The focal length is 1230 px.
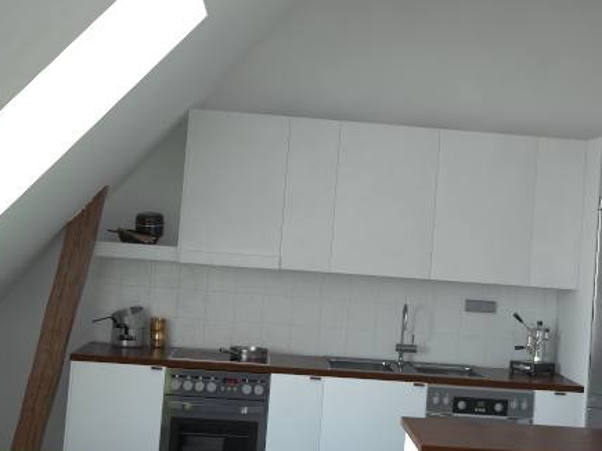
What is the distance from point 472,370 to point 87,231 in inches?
98.4

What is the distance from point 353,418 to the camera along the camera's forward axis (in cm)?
701

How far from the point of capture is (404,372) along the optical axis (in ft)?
23.2

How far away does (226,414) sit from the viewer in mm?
6999

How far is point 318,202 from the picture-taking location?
729 centimetres

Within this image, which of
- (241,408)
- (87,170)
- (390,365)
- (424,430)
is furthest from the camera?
(390,365)

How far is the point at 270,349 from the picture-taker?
774 centimetres

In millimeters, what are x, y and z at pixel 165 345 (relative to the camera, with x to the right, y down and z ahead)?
(-821, 725, 7613)

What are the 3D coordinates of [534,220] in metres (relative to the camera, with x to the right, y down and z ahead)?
(1.41, -0.03, 7.33)

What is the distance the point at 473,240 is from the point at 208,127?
1.72 meters

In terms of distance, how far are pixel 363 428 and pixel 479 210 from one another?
1.46 meters

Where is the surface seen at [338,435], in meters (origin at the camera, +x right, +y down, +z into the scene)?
(0.22, 1.18, 7.01)

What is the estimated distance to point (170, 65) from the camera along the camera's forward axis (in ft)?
18.3

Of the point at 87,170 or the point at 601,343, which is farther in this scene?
the point at 601,343

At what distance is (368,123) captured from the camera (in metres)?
7.30

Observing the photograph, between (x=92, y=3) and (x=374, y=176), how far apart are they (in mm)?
3838

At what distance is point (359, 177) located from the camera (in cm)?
730

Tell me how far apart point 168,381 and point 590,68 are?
3316 millimetres

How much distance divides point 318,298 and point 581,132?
1997 millimetres

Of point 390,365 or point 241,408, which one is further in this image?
point 390,365

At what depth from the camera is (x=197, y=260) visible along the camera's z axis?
726 centimetres

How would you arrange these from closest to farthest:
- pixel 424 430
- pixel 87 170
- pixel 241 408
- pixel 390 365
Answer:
pixel 424 430 < pixel 87 170 < pixel 241 408 < pixel 390 365

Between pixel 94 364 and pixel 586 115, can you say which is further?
pixel 586 115
